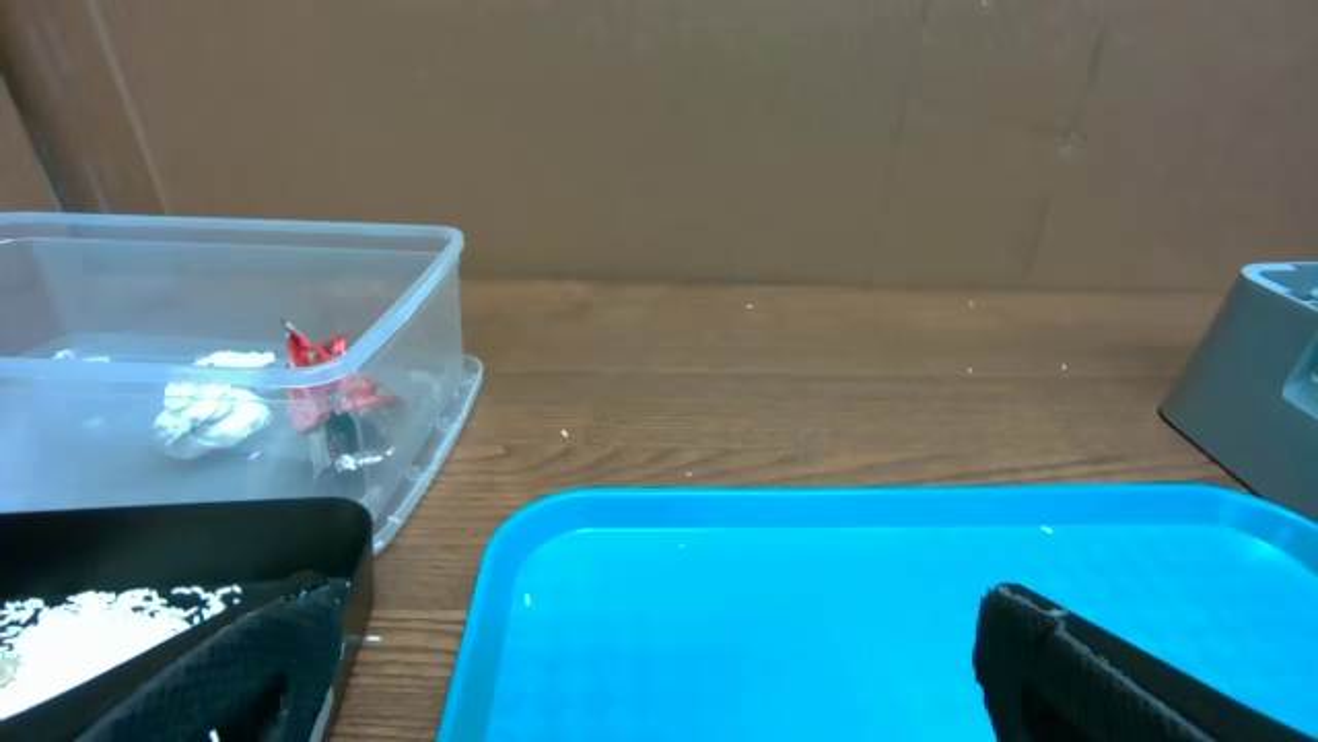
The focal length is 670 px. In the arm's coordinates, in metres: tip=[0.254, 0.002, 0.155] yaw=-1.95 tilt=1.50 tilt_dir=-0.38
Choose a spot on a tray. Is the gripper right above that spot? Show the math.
Tray: pixel (697, 615)
Where the gripper would land: below the picture
Error right in the picture ≈ 0.021 m
Error up in the picture ≈ 0.136 m
Picture right, in the arm's axes = (cos(yaw), sin(yaw)) = (cos(-1.95), sin(-1.95)) = (-0.370, -0.929)
Picture up, in the arm's axes = (-sin(yaw), cos(yaw)) = (0.929, -0.370)
Move = error right × picture right + error up × picture up = 0.021 × (-0.370, -0.929) + 0.136 × (0.929, -0.370) = (0.119, -0.070) m
Goal = tip + move = (0.254, 0.002) + (0.119, -0.070) = (0.373, -0.068) m
Length of the move = √(0.119² + (-0.070)²) = 0.138 m
Lined up (within 0.02 m)? 0.138 ≥ 0.02, so no
